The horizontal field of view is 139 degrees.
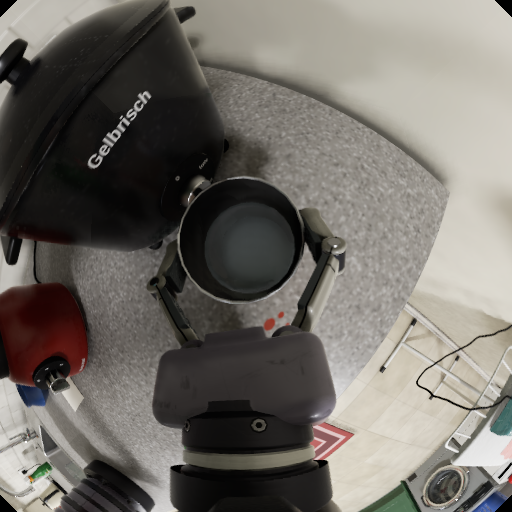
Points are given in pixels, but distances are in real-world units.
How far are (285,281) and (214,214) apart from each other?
8.0 cm

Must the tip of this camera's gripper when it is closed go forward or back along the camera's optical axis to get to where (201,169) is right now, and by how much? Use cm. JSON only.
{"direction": "forward", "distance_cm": 5.0}

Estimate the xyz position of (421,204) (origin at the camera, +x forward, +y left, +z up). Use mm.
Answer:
(205, -211, 66)

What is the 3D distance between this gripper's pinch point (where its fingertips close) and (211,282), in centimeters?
3.8

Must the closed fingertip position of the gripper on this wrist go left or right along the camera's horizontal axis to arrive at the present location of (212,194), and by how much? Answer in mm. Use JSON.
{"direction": "left", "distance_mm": 19}

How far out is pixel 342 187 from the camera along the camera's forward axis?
0.219 meters

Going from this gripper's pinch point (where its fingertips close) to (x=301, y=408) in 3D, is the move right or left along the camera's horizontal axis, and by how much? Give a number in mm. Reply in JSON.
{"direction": "right", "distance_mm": 20}

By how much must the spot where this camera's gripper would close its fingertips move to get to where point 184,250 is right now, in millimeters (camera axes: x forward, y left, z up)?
(-3, 35, -7)

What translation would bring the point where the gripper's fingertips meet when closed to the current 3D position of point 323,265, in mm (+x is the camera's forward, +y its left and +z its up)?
(-43, -37, -14)

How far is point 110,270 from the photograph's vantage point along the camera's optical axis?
0.249m

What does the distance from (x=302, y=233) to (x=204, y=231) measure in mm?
80

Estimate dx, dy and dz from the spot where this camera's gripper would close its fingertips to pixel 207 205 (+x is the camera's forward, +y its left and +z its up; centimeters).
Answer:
(0.9, 2.4, 2.4)

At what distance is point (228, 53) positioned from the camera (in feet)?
0.747

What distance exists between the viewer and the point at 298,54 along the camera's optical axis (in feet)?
0.592

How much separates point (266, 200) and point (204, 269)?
0.220ft

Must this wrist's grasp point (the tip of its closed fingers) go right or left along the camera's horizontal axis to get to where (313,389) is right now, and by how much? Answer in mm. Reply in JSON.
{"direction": "right", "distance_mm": 23}

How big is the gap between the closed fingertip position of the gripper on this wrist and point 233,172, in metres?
0.140

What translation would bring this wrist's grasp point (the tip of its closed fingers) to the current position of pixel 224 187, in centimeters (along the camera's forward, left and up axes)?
(-0.1, 1.1, 3.3)

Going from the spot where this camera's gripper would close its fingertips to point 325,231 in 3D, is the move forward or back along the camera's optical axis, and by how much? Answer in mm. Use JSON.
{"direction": "back", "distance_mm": 26}

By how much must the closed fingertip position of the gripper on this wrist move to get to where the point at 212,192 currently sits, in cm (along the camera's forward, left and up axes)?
(-0.2, 1.9, 3.0)
